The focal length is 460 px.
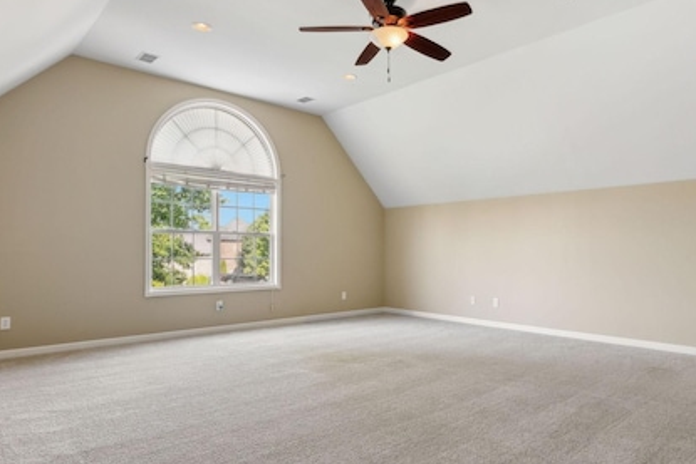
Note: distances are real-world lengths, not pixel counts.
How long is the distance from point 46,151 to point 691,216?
7.06 meters

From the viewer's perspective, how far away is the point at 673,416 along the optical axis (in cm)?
287

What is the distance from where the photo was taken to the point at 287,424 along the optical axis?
2961 mm

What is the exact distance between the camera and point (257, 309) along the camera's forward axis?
266 inches

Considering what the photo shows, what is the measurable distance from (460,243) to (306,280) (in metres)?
2.51

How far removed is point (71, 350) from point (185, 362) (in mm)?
1489

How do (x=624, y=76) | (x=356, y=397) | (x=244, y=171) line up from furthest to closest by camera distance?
(x=244, y=171)
(x=624, y=76)
(x=356, y=397)

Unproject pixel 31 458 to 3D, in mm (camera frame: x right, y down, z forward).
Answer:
(-1705, 1239, 2600)

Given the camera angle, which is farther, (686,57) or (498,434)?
(686,57)

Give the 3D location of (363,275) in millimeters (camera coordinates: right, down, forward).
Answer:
(299, 782, 8015)

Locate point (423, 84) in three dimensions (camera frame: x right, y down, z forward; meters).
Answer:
(0.97, -1.83, 5.79)

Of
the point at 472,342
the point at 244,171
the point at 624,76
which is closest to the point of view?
the point at 624,76

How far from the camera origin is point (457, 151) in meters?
6.49

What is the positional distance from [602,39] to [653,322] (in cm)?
319

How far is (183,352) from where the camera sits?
5.11 m

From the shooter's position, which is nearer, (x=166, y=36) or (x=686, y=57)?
(x=686, y=57)

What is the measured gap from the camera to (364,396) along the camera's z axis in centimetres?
348

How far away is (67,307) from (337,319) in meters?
3.64

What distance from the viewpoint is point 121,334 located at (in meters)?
5.63

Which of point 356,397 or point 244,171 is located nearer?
point 356,397

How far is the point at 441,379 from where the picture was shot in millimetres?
3893

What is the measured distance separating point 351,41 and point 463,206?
3438 millimetres

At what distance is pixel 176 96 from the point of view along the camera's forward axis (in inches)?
243
